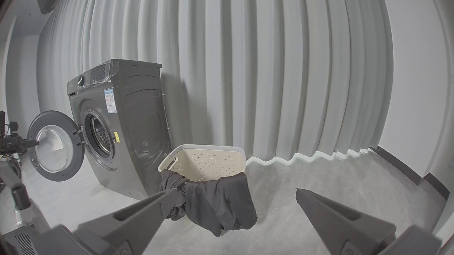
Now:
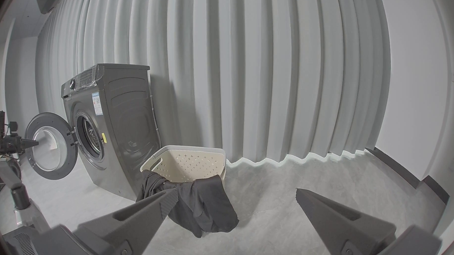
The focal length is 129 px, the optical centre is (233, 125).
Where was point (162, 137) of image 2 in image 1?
[173, 136]
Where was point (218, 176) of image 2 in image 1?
[243, 173]
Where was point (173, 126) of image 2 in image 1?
[183, 125]
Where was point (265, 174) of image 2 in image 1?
[276, 173]
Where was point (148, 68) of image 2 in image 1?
[160, 66]
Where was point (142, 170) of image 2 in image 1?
[160, 170]
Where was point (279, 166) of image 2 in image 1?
[288, 165]
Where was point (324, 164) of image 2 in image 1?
[331, 162]
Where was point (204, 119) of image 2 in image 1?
[216, 118]
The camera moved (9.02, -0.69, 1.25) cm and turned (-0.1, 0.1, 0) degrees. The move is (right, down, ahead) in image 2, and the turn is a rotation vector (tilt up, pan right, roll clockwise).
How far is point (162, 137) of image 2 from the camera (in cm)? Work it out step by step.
Match in image 1: (173, 136)
Lens distortion: too large to triangulate
Depth by eye: about 101.1 cm
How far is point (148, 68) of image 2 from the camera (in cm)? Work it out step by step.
Match in image 1: (160, 66)
Lens distortion: too large to triangulate
Depth by eye: about 73.6 cm
